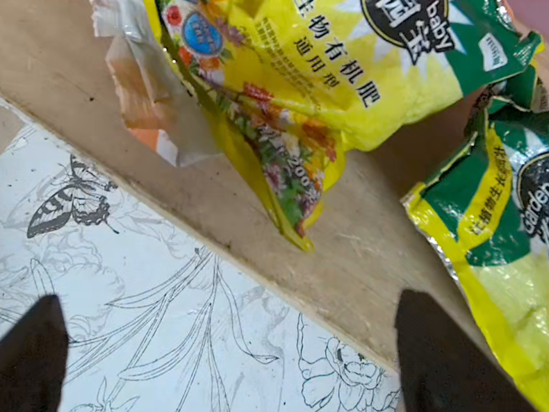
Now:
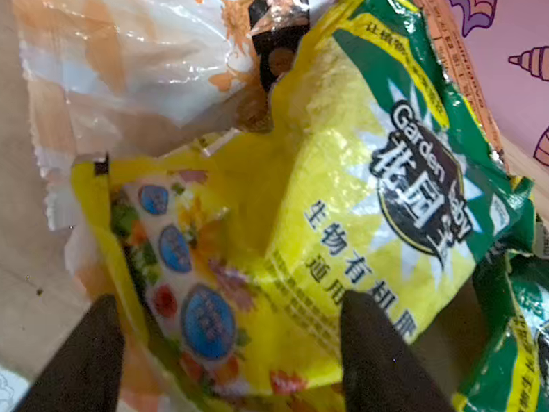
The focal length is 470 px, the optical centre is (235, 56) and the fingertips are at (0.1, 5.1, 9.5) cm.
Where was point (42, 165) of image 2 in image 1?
out of view
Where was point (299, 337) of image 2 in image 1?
[276, 77]
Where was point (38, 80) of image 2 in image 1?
out of view
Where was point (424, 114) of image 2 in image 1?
out of view
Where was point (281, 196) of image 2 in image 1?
out of view
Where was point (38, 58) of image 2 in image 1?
out of view
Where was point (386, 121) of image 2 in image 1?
out of view
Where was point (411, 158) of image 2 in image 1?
out of view
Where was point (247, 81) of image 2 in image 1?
out of view
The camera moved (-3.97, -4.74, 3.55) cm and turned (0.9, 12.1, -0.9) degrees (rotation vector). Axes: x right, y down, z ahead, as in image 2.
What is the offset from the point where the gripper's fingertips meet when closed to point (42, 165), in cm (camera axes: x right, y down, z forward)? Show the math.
In image 1: out of view, so can't triangulate
Depth by eye ≈ 12.9 cm
Right of the camera ≈ -5.3 cm
Down from the camera ≈ 2.8 cm
Offset = (right, down, depth) - fingertips = (-5.3, 2.8, 12.9) - (0.1, 5.1, 9.5) = (-5.4, -2.3, 3.4) cm
If I closed now, would that point be between the fingertips? no
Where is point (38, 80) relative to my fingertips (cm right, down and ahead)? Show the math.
In image 1: out of view, so can't triangulate
Depth by eye ≈ 13.5 cm
Right of the camera = (x - centre x) × depth / focal length = (38 - 235) × 13.5 / 470 = -5.7 cm
Down from the camera = (y - centre y) × depth / focal length = (80 - 56) × 13.5 / 470 = 0.7 cm
Offset = (right, down, depth) - fingertips = (-5.7, 0.7, 13.5) - (0.1, 5.1, 9.5) = (-5.8, -4.4, 4.0) cm
If I closed now, would that point be between the fingertips? no
